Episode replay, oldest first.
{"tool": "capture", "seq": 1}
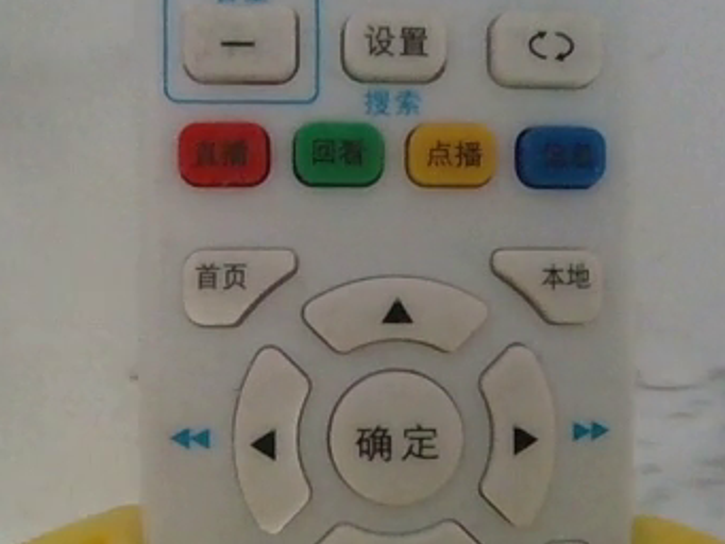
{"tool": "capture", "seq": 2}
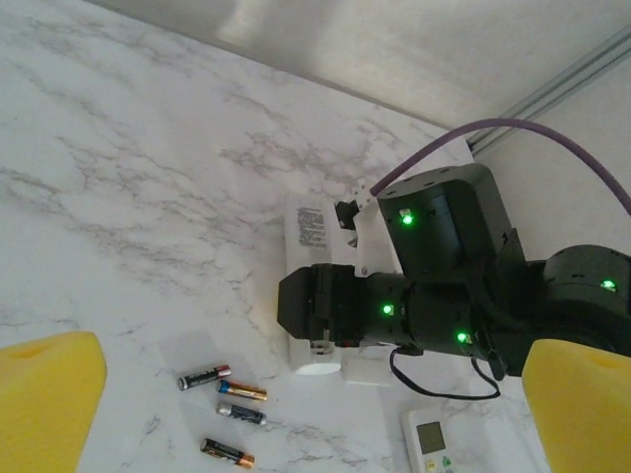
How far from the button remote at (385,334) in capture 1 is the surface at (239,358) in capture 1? 1.4cm
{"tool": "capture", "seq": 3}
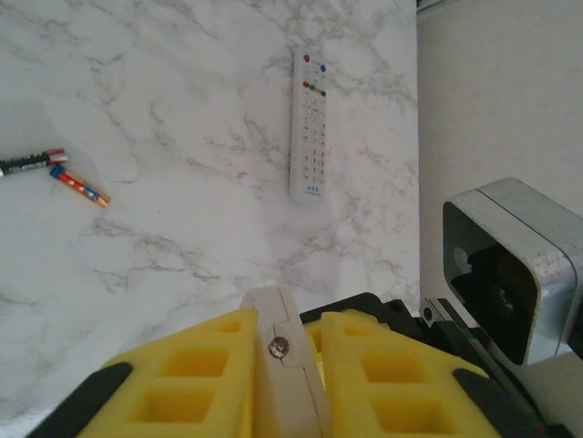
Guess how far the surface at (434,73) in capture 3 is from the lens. 71.8cm
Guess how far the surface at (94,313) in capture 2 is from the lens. 31.3cm
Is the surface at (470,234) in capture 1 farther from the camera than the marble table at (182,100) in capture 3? no
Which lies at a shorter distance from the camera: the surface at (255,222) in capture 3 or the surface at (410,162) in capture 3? the surface at (255,222) in capture 3
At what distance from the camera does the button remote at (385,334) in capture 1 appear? 7.7cm
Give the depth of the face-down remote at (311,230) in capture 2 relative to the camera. 45.7cm
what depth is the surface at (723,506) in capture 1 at 13.5cm
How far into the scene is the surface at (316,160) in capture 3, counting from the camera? 41.8cm
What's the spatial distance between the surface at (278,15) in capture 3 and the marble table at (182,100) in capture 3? 17.5cm
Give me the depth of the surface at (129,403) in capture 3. 5.5cm
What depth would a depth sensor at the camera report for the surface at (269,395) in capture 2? 36.7cm
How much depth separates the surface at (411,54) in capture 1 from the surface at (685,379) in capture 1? 5.2cm
